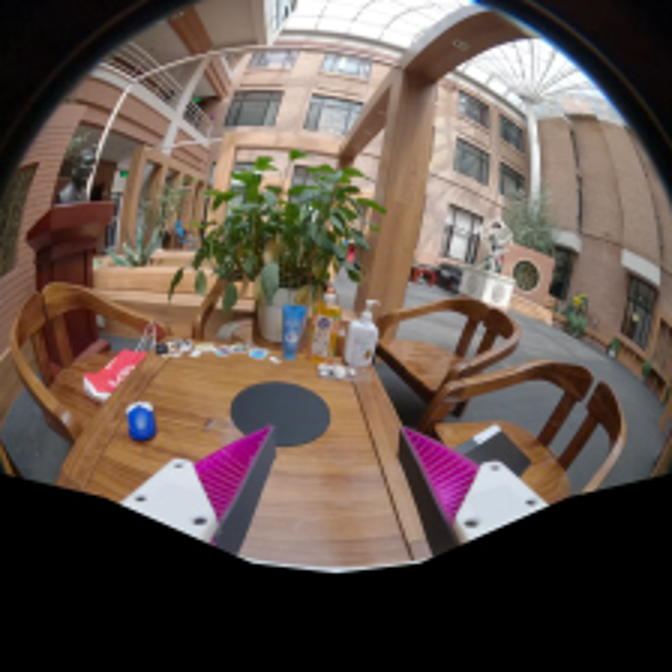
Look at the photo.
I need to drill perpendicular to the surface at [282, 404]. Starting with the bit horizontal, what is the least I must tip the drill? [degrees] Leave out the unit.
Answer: 88
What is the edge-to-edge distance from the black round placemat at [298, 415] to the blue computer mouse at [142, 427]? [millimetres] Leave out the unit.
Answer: 165
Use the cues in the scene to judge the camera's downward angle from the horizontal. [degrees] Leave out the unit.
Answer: 22
